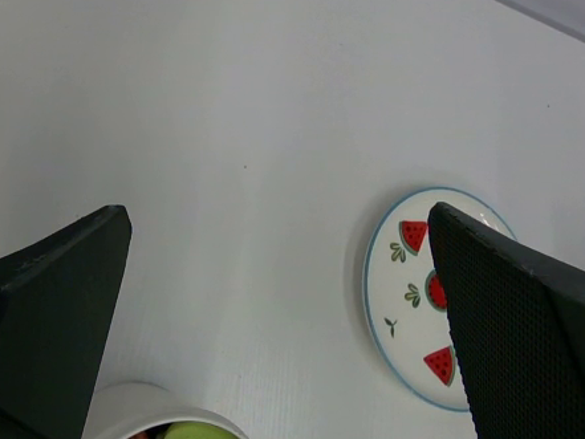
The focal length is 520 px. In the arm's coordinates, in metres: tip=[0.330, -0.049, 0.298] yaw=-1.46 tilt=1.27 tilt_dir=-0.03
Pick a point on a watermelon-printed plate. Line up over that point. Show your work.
Watermelon-printed plate: at (403, 292)
Where the gripper would land: (124, 297)
Offset right in the picture ≈ 0.249 m
Offset up in the picture ≈ 0.014 m
Picture right, in the arm's axes = (cos(yaw), sin(yaw)) = (cos(-1.46), sin(-1.46)) = (0.111, -0.994)
Picture up, in the arm's axes = (-sin(yaw), cos(yaw)) = (0.994, 0.111)
Move = offset right × picture right + offset up × picture up = 0.249 × (0.111, -0.994) + 0.014 × (0.994, 0.111) = (0.042, -0.246) m
Target = tip + move = (0.330, -0.049) + (0.042, -0.246) = (0.372, -0.295) m
Length of the move = √(0.042² + (-0.246)²) = 0.250 m
Already lined up (within 0.02 m)? 0.250 ≥ 0.02, so no
